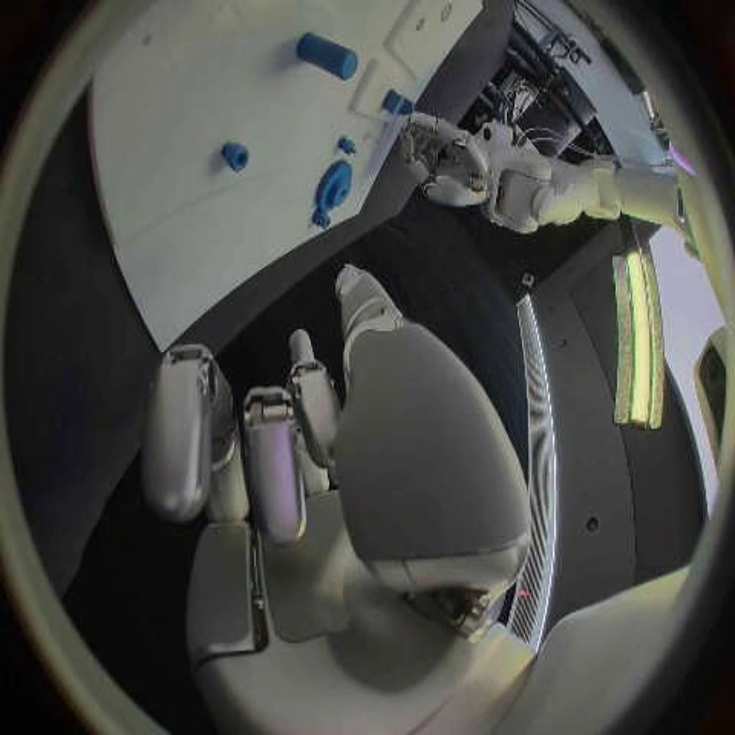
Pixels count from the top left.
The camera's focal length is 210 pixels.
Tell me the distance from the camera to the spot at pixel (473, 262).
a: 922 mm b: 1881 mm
b
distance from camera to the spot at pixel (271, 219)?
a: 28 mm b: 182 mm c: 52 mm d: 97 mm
b
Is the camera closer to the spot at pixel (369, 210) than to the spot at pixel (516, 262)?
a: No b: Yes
b
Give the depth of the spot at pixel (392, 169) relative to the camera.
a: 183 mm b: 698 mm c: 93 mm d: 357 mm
d
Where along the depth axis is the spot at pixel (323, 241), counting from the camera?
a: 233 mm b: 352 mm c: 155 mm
b
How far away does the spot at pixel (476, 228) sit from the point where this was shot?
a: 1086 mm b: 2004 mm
b
